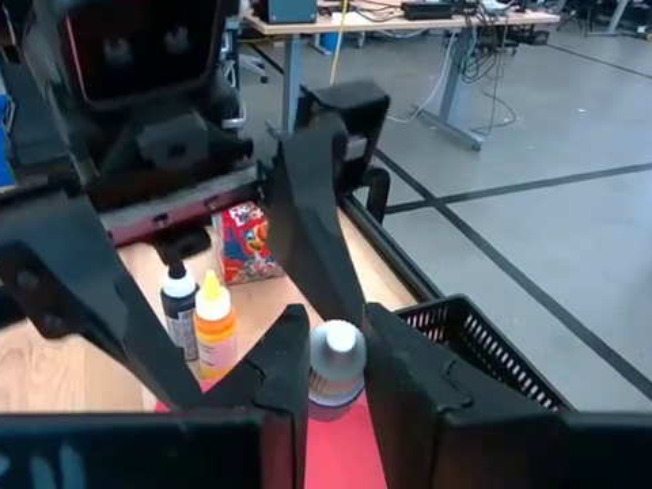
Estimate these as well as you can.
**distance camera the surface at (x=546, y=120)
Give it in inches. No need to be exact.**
134 in or so.

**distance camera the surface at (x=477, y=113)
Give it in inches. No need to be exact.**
134 in or so.

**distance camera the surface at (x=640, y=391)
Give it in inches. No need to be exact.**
58 in or so.

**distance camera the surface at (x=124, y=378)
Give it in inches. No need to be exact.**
15 in or so.

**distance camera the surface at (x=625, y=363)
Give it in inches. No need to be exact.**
62 in or so.

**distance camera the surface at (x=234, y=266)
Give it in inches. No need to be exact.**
19 in or so.

